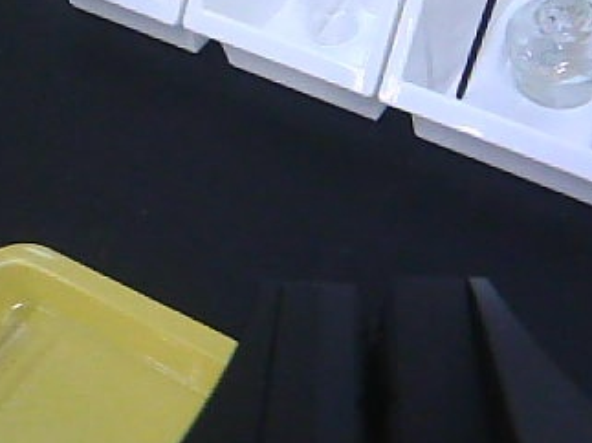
As seen in the photo, which lies farther from the camera: the spot at (x=306, y=293) or the spot at (x=378, y=83)? Reply in plain English.

The spot at (x=378, y=83), by depth.

Checking: how far is the spot at (x=433, y=268) from my camera right now? Reply in plain English.

Maybe 555 millimetres.

Depth to the spot at (x=530, y=418), please. Reply in plain English.

I'd say 85 millimetres.

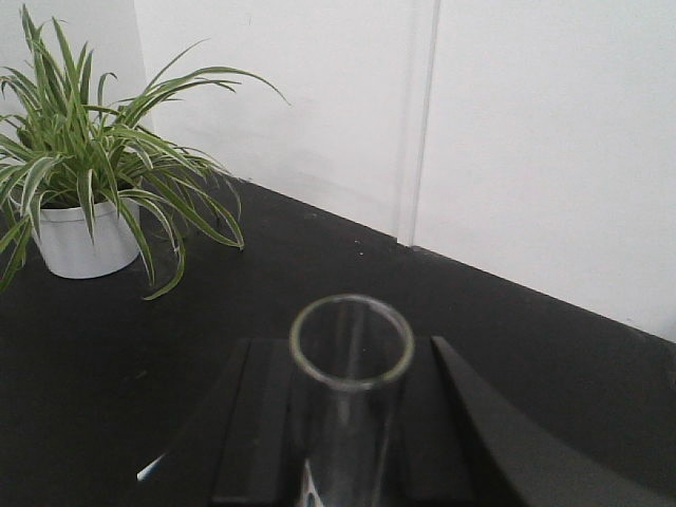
As seen in the photo, which lies farther from the camera: the spot at (x=72, y=437) or the spot at (x=454, y=323)? Reply in plain English.

The spot at (x=454, y=323), by depth.

Checking: how far is the spot at (x=227, y=91) from my camera right now? Reply in plain English.

Maybe 1079 millimetres.

Depth to the spot at (x=121, y=342), please. Reply in plain English.

I'd say 686 millimetres.

